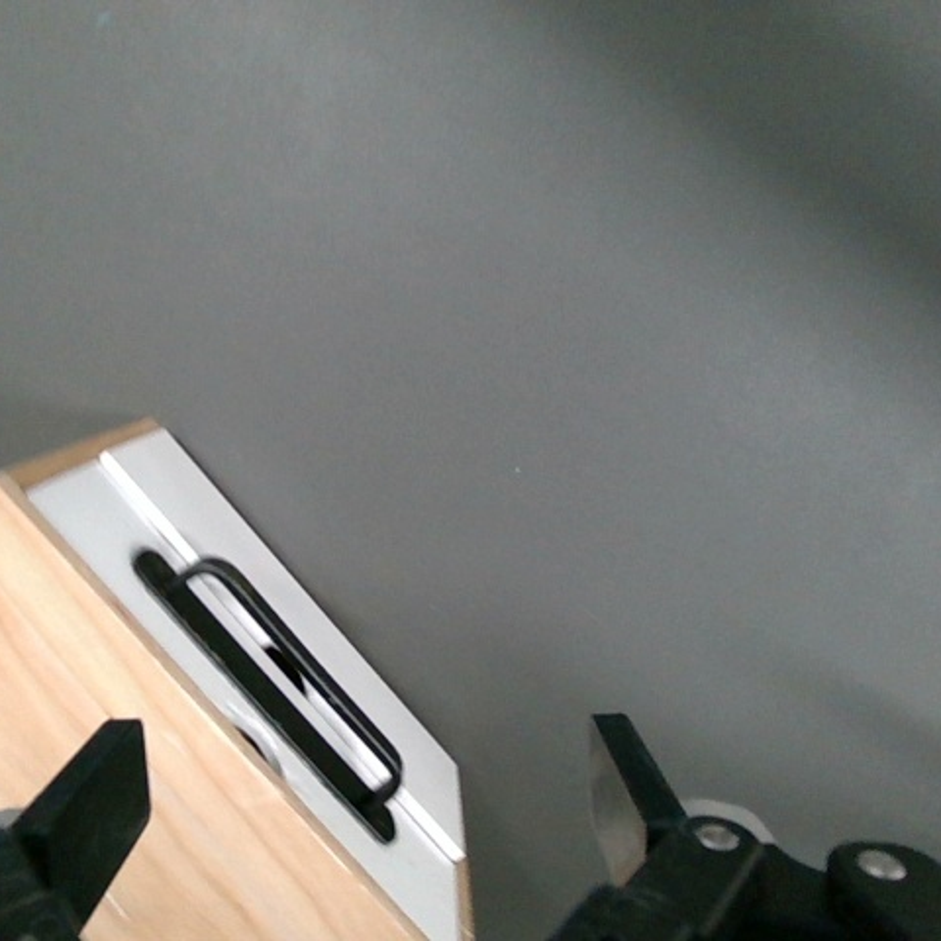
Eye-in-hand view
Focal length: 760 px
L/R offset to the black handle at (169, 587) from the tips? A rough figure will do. 4 in left
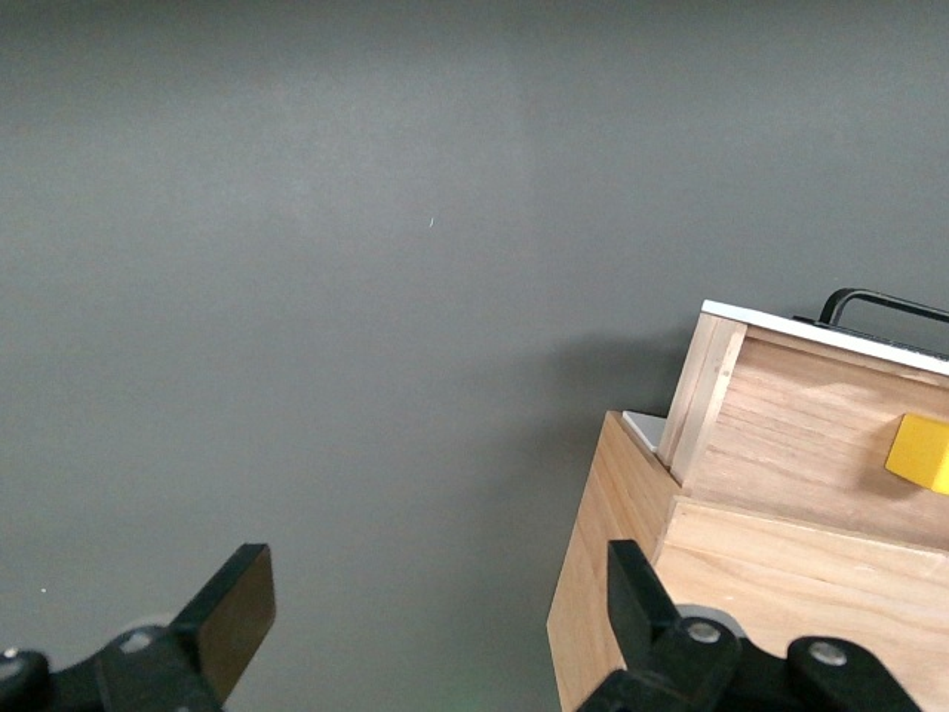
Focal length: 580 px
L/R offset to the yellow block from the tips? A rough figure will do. 14 in right
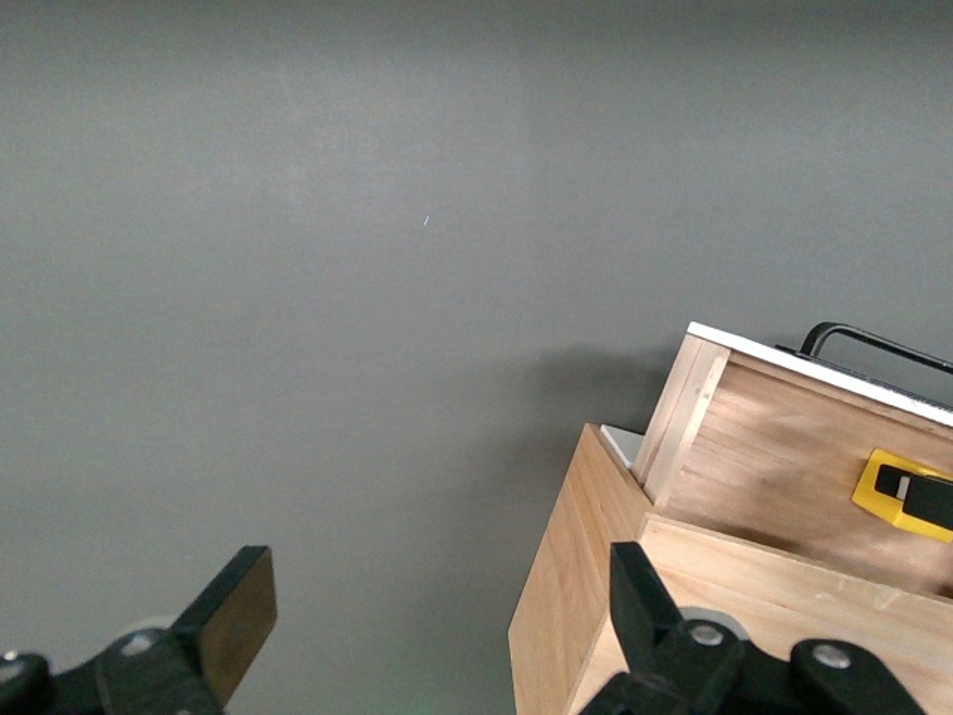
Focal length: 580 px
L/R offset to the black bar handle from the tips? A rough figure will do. 10 in right
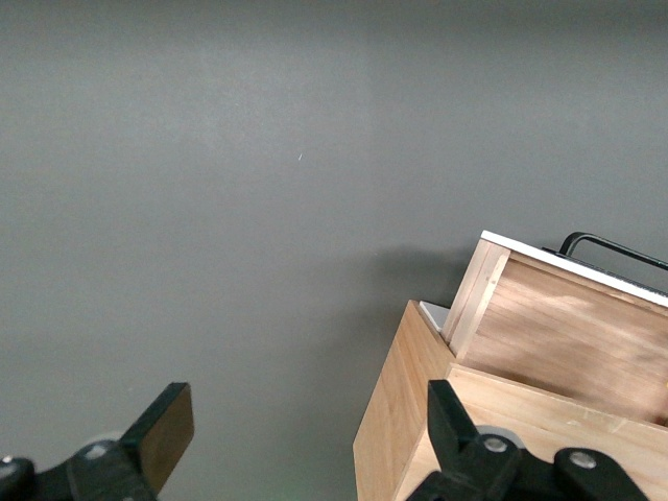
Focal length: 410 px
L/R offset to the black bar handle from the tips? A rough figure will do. 10 in right
